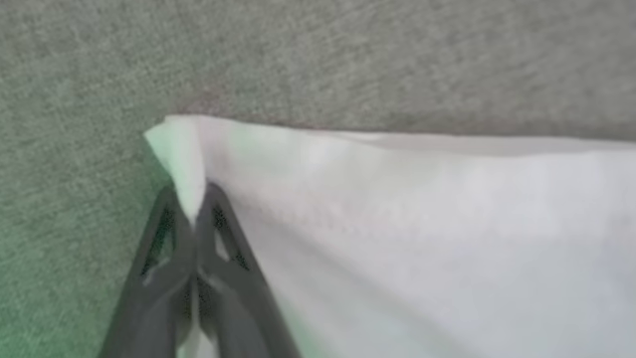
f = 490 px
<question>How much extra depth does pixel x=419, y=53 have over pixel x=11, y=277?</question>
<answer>About 0.9 in.</answer>
